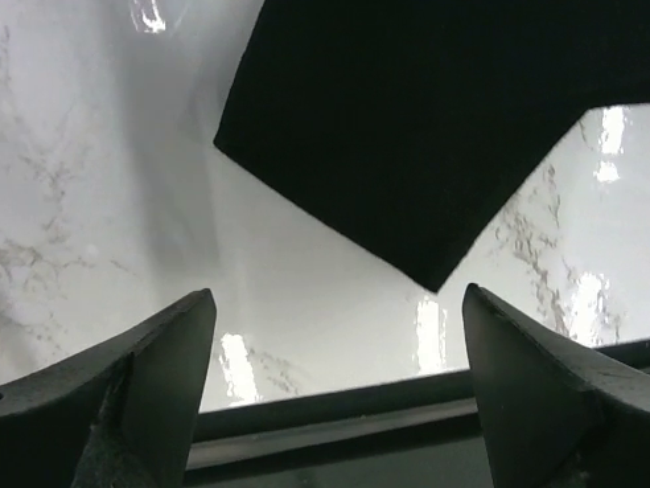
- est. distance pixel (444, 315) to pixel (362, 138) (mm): 74
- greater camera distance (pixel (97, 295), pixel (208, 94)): pixel (97, 295)
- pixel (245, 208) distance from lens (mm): 152
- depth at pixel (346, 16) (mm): 121
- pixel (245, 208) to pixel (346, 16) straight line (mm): 60
